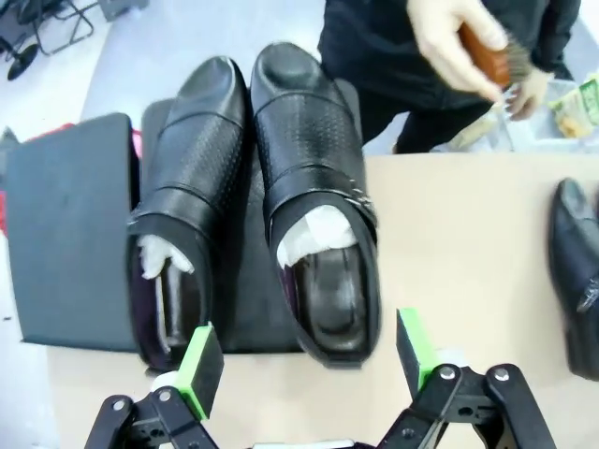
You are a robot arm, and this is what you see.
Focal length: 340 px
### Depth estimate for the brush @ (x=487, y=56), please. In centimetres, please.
about 26.2 cm

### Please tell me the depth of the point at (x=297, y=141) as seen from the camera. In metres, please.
about 0.231 m

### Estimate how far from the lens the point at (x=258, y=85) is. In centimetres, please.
about 26.5 cm

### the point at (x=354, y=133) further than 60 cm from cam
no

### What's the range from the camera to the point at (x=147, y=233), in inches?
about 8.1 in

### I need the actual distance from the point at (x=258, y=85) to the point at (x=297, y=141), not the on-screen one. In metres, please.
about 0.076 m

